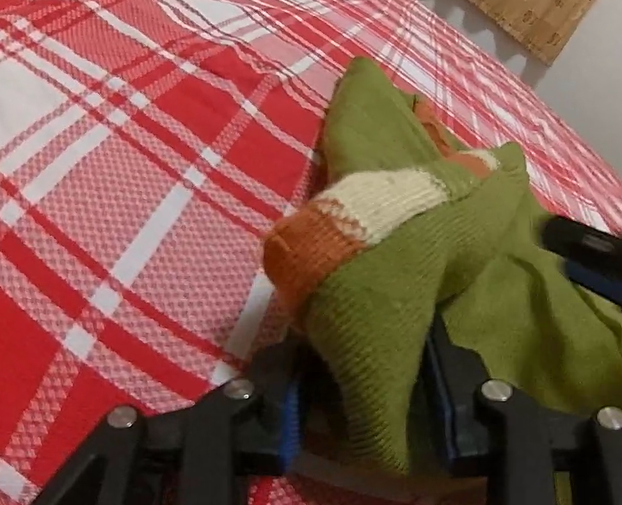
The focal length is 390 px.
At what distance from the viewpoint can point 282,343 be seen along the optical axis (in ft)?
0.324

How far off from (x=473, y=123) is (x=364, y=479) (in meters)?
0.365

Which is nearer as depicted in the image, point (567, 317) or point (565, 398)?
point (565, 398)

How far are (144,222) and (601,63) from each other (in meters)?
2.279

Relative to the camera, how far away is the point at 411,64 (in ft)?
1.217

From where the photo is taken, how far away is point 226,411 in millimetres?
75

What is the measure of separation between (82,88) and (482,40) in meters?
2.061

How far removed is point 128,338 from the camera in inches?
3.44

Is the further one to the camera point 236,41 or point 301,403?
point 236,41

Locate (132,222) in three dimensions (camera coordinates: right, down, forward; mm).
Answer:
(-51, -8, 104)

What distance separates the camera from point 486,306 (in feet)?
0.482

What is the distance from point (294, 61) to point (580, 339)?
0.735 ft

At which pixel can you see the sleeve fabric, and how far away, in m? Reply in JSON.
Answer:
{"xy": [368, 306], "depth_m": 0.083}

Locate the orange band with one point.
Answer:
[311,248]

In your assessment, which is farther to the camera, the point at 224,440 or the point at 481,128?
the point at 481,128

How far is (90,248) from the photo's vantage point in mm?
93

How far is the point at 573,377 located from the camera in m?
0.141

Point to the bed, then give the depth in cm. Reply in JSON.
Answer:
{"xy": [55, 165], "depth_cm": 9.8}

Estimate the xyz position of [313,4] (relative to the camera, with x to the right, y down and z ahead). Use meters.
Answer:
(-0.004, -0.246, 0.334)

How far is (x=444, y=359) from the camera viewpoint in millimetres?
90
